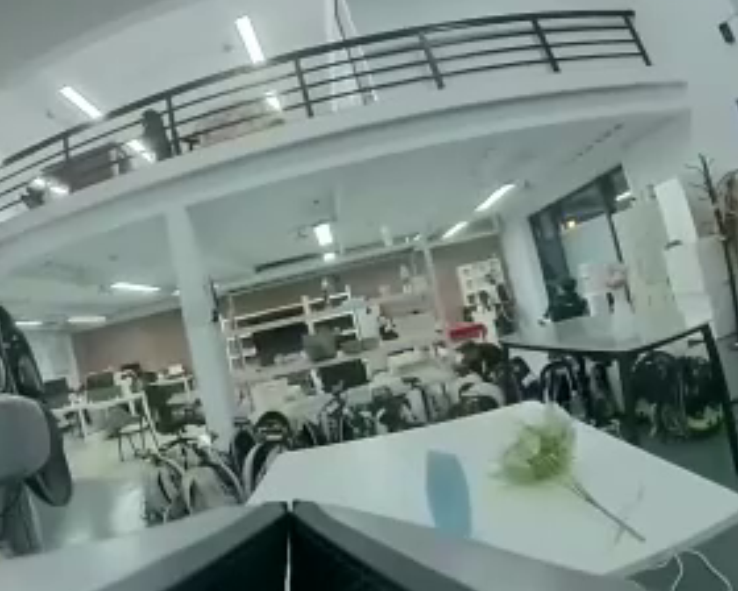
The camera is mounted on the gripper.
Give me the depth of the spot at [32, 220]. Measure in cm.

284.9 cm or so.

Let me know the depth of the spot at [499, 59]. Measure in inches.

I'd estimate 130.9 in.

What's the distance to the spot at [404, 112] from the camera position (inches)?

Approximately 119.2 in.

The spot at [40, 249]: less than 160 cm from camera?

no

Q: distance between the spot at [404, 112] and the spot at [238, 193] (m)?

Straight line: 1.503 m.

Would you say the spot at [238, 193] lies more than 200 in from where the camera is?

no

